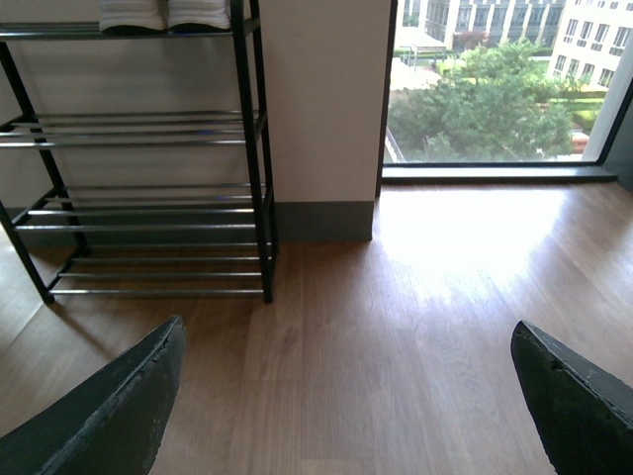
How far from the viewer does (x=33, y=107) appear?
0.782 meters

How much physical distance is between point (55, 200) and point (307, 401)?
72.8cm

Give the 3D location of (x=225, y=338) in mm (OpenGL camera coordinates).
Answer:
(-179, -189, -768)

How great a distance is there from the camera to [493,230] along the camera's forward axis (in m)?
1.107

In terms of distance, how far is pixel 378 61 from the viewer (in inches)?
31.36

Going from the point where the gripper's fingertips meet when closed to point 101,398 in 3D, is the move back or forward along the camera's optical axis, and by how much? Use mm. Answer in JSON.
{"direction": "back", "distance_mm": 32}

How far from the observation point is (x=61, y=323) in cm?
79.7

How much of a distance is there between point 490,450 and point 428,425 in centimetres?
9.3

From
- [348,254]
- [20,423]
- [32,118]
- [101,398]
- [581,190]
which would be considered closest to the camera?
[101,398]

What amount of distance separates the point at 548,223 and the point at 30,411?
129.0cm

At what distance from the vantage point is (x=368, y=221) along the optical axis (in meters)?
1.024

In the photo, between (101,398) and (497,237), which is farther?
(497,237)

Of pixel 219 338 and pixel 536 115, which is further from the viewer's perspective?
pixel 536 115

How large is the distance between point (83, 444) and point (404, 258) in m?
0.960

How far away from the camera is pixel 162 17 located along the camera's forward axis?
0.564 metres

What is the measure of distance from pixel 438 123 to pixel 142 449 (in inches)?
56.19

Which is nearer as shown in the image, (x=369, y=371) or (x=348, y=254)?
(x=369, y=371)

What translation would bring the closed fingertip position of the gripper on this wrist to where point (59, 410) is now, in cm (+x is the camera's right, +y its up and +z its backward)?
(-5.2, -0.6, 3.4)

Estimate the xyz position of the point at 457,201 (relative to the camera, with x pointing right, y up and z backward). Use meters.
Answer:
(0.447, 0.130, -1.251)

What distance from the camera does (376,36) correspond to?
30.21 inches

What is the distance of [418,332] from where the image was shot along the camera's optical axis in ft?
2.561

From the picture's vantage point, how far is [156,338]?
0.086 meters

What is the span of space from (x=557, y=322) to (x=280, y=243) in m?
0.658

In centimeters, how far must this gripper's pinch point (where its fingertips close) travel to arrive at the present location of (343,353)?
66.3

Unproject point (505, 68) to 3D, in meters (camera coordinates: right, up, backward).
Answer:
(0.609, 0.558, -1.257)

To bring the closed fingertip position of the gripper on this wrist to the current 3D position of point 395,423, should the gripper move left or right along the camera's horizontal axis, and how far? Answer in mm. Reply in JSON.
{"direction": "right", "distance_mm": 117}

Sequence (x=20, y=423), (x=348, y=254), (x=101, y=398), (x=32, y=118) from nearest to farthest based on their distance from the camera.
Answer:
1. (x=101, y=398)
2. (x=20, y=423)
3. (x=32, y=118)
4. (x=348, y=254)
